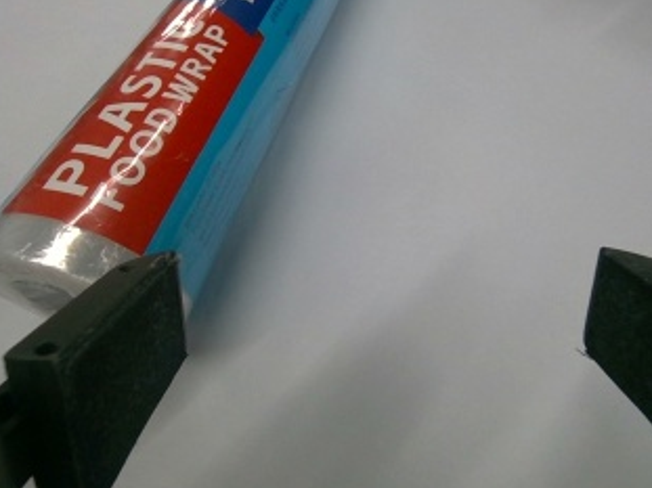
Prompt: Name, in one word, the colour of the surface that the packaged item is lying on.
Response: White

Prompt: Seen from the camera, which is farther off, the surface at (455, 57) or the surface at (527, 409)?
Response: I'd go with the surface at (455, 57).

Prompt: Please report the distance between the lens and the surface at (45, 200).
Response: I'd say 12 cm.

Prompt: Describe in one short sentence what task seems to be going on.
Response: A gripper with open jaws seems to be getting ready to pick up a roll of plastic food wrap.

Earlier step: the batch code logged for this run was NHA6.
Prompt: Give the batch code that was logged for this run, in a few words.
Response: The code was NHA6.

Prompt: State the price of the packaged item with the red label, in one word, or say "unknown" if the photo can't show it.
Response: Unknown

